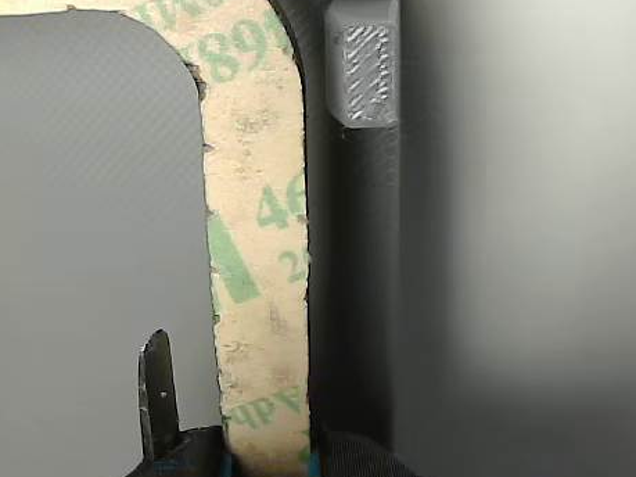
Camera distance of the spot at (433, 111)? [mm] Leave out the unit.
182
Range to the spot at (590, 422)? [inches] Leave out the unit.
8
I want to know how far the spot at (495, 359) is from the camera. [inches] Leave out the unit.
8
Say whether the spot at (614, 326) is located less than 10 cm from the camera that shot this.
Nope
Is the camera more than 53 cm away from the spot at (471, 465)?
Nope
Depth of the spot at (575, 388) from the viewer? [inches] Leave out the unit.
8
